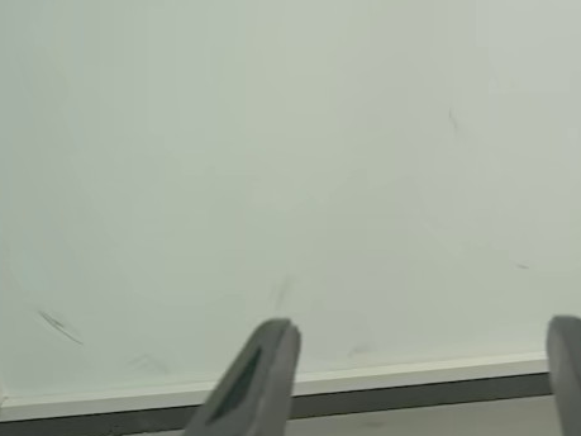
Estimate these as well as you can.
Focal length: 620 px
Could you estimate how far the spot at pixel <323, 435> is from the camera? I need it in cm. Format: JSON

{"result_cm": 76.0}

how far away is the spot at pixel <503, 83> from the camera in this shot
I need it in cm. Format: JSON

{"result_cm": 58.8}

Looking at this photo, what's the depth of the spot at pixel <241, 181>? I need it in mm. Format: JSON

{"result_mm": 663}

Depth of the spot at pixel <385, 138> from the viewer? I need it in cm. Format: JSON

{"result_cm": 62.5}

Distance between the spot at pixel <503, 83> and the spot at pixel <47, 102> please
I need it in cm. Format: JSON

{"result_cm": 43.6}

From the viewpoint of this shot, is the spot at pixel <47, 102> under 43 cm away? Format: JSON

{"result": false}

